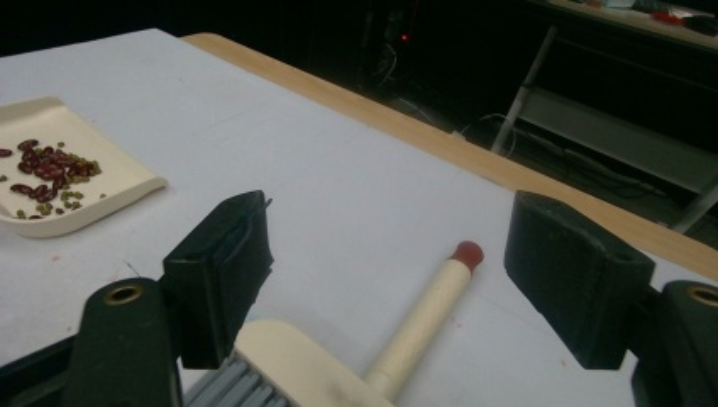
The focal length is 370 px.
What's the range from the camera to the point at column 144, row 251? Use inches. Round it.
That's 10 in.

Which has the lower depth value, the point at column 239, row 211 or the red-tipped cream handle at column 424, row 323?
Looks like the point at column 239, row 211.

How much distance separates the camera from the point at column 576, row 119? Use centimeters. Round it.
Its depth is about 145 cm.

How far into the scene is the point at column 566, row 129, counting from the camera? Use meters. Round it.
Close to 1.48 m.

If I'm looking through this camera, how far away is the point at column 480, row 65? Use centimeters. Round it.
It's roughly 159 cm from the lens.

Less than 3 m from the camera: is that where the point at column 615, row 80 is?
yes

